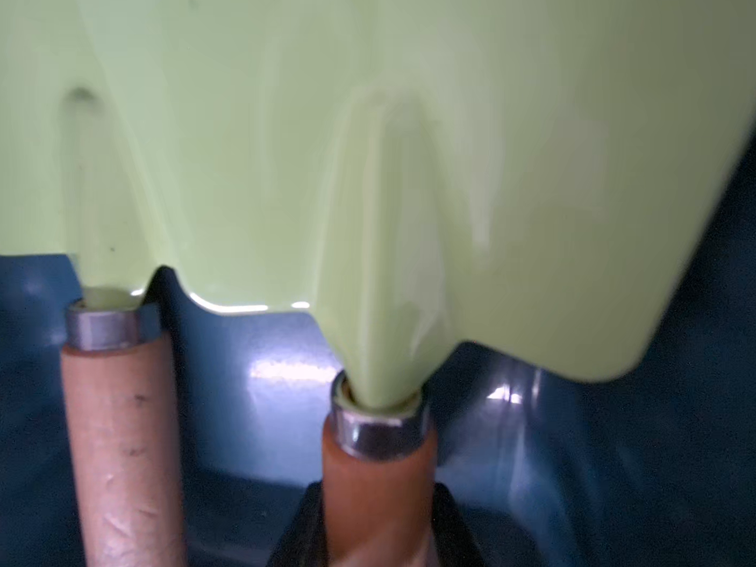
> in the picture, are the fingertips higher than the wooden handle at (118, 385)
No.
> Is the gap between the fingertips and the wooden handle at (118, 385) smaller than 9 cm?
Yes.
